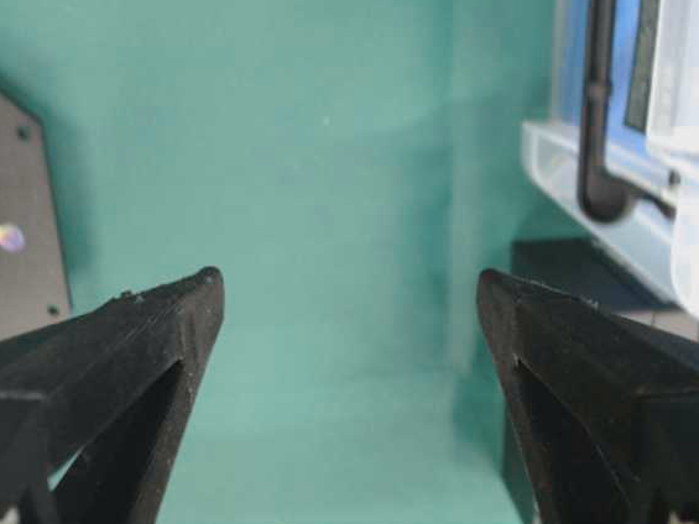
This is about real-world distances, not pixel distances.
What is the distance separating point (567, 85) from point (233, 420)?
0.766 ft

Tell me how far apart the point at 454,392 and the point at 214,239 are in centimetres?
15.3

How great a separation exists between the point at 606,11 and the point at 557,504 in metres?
0.19

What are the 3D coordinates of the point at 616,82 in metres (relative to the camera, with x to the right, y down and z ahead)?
(0.099, -0.067, 0.294)

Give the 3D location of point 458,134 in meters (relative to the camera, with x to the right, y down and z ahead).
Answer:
(0.051, -0.060, 0.373)

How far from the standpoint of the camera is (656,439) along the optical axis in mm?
91

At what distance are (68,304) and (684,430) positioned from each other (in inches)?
12.39

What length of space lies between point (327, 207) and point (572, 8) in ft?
0.47

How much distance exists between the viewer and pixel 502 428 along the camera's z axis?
0.43 m

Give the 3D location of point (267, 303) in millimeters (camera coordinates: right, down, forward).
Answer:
(-40, 20, 389)

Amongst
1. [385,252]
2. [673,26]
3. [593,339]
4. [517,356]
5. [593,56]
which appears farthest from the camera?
[385,252]

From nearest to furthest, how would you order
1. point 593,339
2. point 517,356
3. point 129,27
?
point 593,339, point 517,356, point 129,27

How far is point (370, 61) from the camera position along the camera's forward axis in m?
0.35

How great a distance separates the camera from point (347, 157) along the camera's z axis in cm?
36.9

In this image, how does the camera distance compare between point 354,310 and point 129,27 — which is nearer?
point 129,27

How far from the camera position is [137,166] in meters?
0.36

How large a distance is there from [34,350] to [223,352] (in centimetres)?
28.8

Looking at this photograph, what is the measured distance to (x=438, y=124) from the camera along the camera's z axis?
0.37 metres

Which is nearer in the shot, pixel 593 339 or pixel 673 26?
pixel 593 339

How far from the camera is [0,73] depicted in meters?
0.34

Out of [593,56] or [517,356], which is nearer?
[517,356]

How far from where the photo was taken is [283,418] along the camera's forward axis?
412mm

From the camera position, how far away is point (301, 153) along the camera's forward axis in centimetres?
36.5
